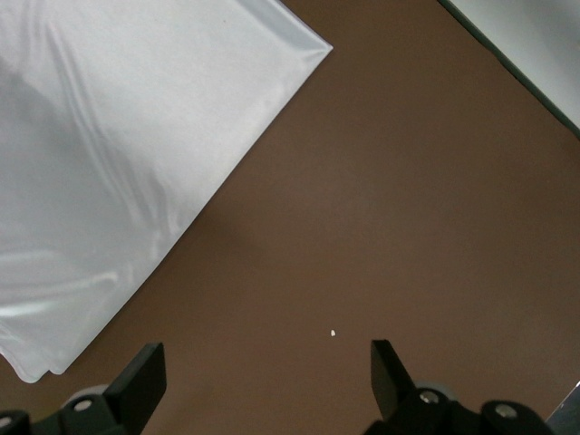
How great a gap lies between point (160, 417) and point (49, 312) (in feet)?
0.82

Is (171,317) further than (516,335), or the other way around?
(516,335)

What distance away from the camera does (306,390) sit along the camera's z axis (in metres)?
0.60

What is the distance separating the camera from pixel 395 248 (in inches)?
23.20

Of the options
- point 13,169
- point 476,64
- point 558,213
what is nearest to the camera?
point 13,169

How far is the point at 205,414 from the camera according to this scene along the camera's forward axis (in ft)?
1.94

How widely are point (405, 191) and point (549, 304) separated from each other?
1.126 feet

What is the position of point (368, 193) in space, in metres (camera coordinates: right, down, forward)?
(0.125, -0.042, 0.575)

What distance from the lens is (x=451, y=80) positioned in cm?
56.7

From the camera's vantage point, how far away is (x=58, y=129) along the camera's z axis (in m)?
0.52

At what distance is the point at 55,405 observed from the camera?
56.9 centimetres

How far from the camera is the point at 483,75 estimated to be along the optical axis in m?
0.57

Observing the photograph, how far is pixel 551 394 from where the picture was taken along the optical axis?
64.4cm

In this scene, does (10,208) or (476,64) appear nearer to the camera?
(10,208)

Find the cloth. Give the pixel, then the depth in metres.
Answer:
(109, 136), 0.531 metres

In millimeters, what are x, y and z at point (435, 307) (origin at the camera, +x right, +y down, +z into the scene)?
(249, 154, 606)

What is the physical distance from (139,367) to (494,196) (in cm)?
62.3

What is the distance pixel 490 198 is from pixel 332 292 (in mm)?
314
